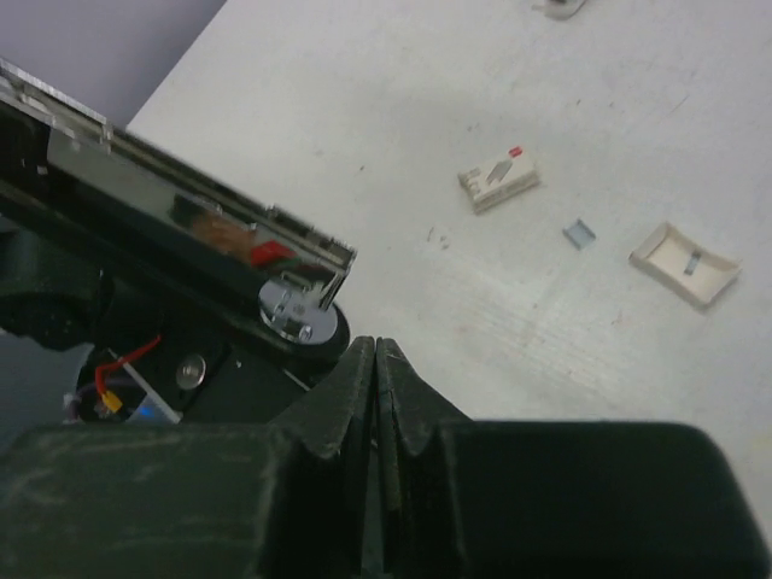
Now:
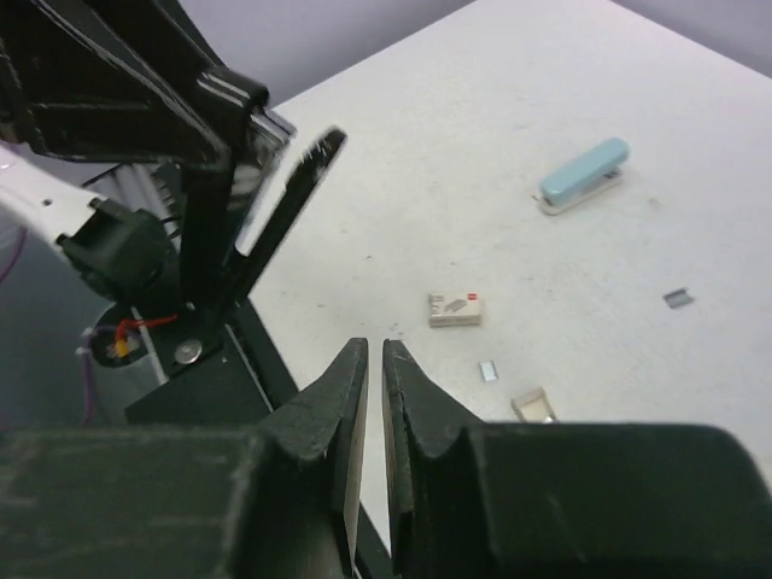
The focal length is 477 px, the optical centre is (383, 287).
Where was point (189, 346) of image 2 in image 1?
[190, 365]
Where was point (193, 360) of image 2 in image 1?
[200, 380]
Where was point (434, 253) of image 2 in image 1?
[441, 127]
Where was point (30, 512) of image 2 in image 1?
on the gripper
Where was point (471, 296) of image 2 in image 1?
[513, 152]
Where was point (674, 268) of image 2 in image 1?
out of view
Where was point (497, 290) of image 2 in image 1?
[542, 133]
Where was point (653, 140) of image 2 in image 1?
out of view
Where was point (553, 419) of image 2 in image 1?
[698, 256]
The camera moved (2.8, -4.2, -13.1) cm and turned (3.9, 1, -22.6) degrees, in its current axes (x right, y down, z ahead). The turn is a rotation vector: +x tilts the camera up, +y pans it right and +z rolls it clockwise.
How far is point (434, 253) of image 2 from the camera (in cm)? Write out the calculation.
In image 1: (441, 127)
Lens distortion: small
Without the rotation = (441, 127) rotated by (-3.9, -1, 22.6) degrees = (481, 194)
Parallax in y = 194 - 253 = -59 px
Pixels from centre = 194 - 287 = -93 px
Depth = (focal length × move down - pixels from centre × move ahead) / parallax = (477 × (-4.2) - (-93) × (-13.1)) / (-59) = (-2003.4 - 1218.3) / (-59) = -3221.7 / (-59) = 54.6 cm
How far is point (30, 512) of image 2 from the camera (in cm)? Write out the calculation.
In image 1: it moves with the camera, so can't triangulate
Depth ≈ 3.0 cm
